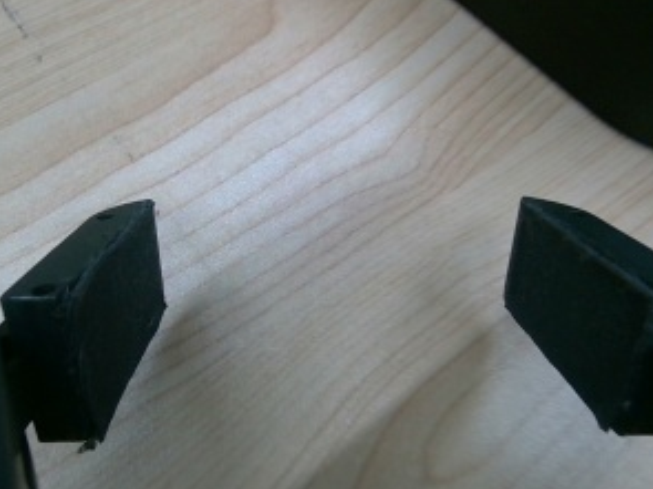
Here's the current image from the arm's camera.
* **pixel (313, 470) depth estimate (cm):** 10
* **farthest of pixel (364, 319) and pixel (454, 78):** pixel (454, 78)
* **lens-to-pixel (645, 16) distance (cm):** 11
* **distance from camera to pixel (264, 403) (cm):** 10
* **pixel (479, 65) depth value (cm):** 14
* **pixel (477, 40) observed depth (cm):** 15
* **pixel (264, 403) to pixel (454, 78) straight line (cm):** 10
